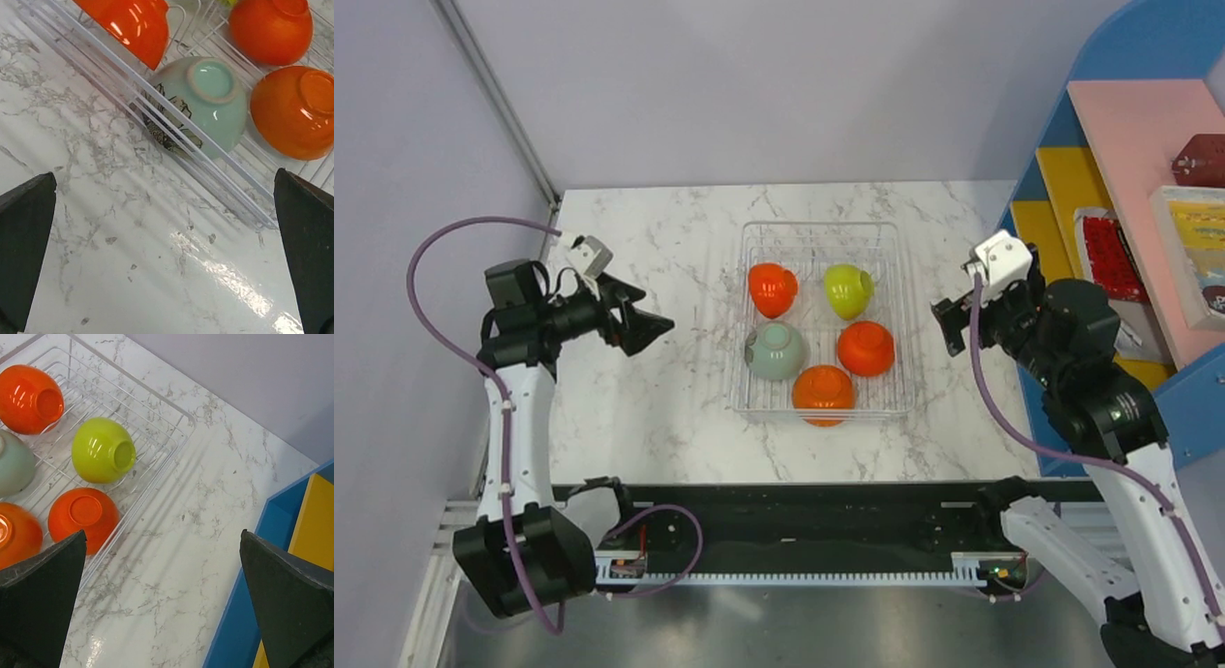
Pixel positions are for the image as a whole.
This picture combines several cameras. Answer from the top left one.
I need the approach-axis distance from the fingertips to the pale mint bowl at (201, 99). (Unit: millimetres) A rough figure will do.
approximately 173 mm
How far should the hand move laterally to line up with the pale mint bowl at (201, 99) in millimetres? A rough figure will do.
right 34 mm
